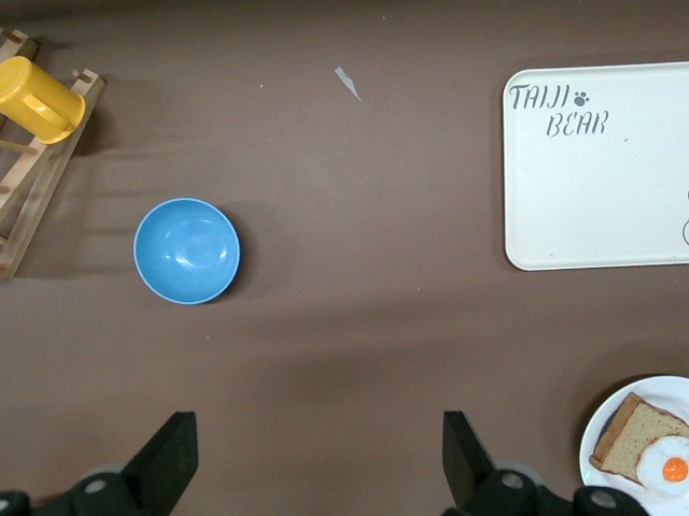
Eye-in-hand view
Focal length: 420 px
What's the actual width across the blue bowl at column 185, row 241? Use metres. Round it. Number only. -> 0.13
